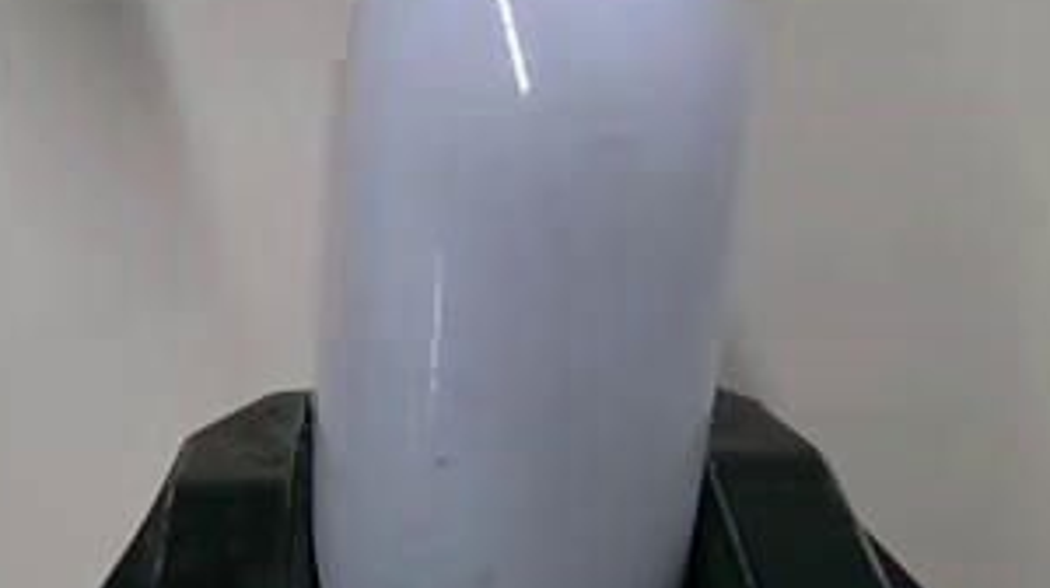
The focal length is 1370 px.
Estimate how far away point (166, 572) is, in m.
0.068
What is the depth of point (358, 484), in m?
0.070
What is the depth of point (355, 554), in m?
0.070
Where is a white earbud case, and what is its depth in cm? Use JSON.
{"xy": [533, 320], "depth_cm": 6.5}
